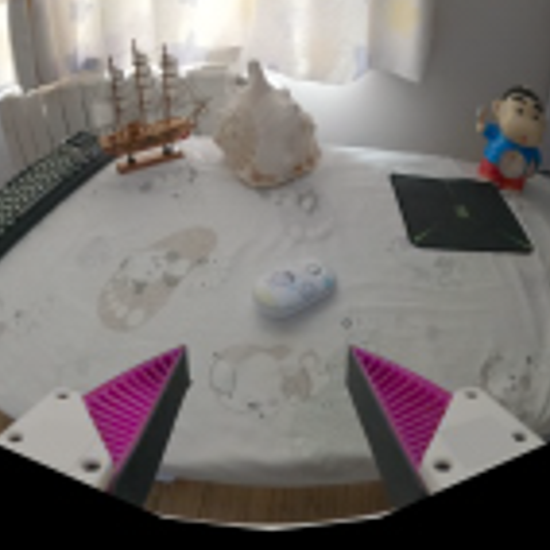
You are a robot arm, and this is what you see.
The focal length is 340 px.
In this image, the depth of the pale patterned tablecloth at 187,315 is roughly 0.37 m.
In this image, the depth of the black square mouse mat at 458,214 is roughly 0.51 m.
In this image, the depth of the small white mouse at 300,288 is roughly 0.38 m.
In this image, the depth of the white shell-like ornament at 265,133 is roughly 0.50 m.
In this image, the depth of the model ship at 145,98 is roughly 0.49 m.
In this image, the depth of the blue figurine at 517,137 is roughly 0.48 m.
